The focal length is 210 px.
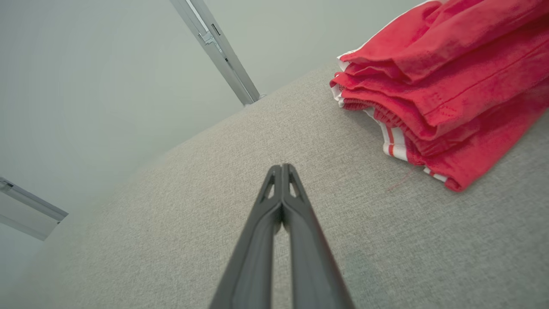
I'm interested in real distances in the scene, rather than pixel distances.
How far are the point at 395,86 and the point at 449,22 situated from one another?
0.159 feet

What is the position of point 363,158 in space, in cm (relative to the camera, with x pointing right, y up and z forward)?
(8.3, -0.3, 19.5)

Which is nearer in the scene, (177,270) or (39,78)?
(177,270)

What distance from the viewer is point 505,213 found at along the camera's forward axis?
12.4 centimetres

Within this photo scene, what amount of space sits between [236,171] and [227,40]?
0.492 meters

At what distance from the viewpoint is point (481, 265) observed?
11.5cm

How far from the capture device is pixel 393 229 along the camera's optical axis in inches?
5.79

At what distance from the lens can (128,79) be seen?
24.38 inches

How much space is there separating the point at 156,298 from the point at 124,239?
136mm

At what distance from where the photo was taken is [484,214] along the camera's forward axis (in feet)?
0.423

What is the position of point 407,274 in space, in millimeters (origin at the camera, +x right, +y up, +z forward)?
(83, -75, 129)

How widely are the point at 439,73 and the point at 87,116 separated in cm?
88.7

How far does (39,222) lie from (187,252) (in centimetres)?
101.9

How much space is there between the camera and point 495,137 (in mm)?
142

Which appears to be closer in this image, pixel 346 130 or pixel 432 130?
pixel 432 130

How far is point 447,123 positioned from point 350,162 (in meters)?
0.085

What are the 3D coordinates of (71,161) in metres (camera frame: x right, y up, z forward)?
(-0.732, -0.023, 0.738)

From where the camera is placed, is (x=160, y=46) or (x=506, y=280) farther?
(x=160, y=46)

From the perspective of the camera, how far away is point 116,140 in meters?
0.719

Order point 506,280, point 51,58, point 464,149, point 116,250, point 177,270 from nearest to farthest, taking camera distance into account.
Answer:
point 506,280 < point 464,149 < point 177,270 < point 116,250 < point 51,58

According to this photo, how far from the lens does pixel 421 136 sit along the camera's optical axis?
0.139m

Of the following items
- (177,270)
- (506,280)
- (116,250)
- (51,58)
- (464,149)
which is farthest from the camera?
(51,58)

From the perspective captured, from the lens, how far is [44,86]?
59.3 centimetres
